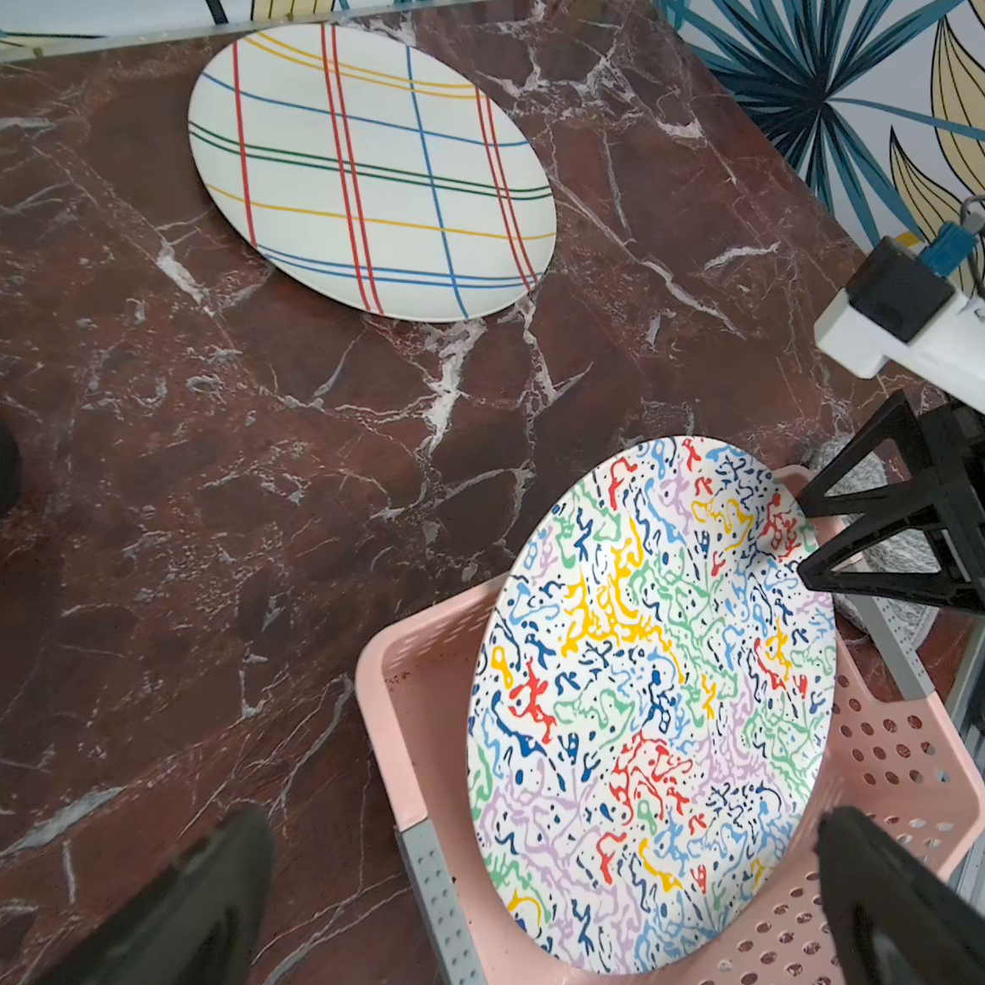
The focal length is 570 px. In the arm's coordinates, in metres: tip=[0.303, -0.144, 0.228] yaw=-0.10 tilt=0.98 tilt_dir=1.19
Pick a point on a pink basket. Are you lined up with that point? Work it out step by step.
Pink basket: pixel (896, 767)
Where the gripper would land, going straight down: (400, 820)
Error right in the picture ≈ 0.304 m
Error up in the picture ≈ 0.023 m
Picture right, in the arm's axes = (cos(yaw), sin(yaw)) = (cos(-0.10), sin(-0.10)) = (0.995, -0.100)
Picture up, in the arm's axes = (-sin(yaw), cos(yaw)) = (0.100, 0.995)
Move = error right * picture right + error up * picture up = 0.304 * (0.995, -0.100) + 0.023 * (0.100, 0.995) = (0.305, -0.008) m
Goal = tip + move = (0.303, -0.144) + (0.305, -0.008) = (0.608, -0.152) m
Length of the move = sqrt(0.305^2 + (-0.008)^2) = 0.305 m
Lined up (within 0.02 m)? 0.305 >= 0.02, so no
